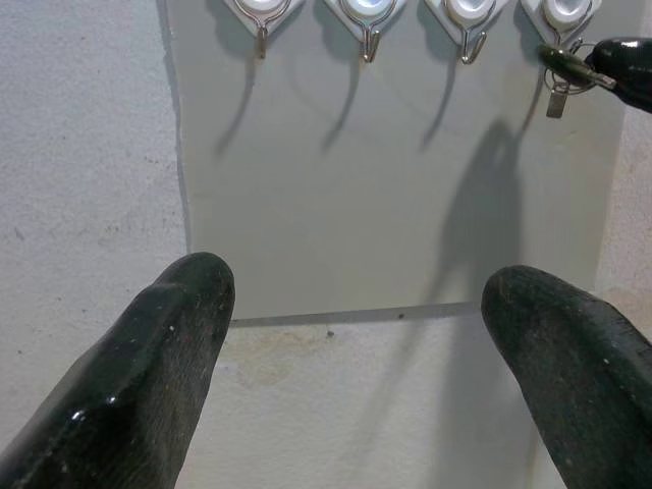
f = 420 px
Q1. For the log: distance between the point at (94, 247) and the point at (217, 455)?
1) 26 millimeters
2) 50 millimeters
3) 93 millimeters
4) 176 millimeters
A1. 4

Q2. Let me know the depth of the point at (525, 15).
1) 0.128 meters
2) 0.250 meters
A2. 2

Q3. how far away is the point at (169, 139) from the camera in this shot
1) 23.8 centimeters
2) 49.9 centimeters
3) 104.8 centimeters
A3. 1

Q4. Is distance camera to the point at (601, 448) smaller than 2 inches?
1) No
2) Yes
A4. 1

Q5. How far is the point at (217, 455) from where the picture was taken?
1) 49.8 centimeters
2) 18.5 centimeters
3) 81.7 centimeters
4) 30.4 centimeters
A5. 4

